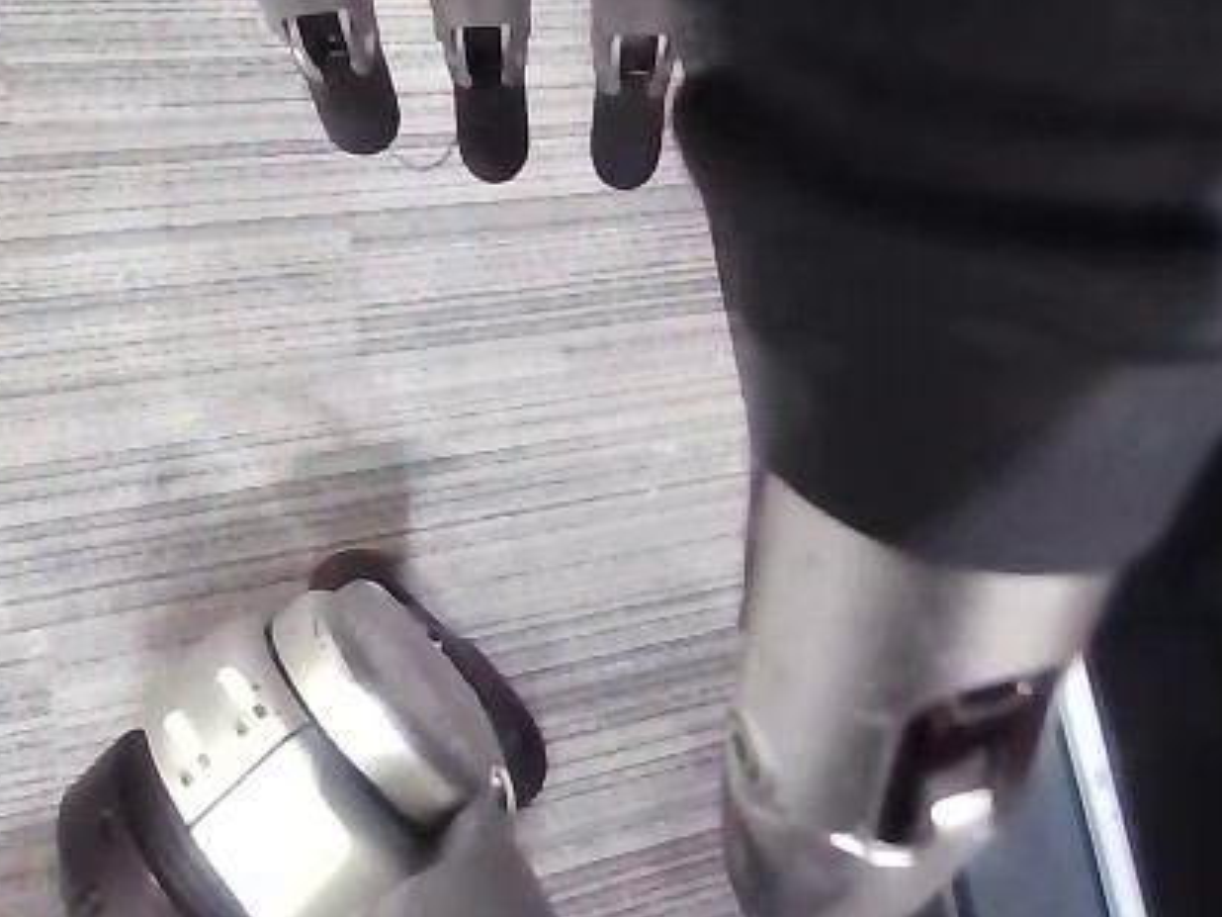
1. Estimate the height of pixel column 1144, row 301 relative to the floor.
It's 527 mm up.
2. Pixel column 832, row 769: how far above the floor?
It's 481 mm up.
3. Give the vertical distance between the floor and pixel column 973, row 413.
It's 516 mm up.
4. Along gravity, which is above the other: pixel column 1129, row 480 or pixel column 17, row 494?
It's pixel column 1129, row 480.
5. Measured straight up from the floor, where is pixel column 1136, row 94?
Its height is 536 mm.
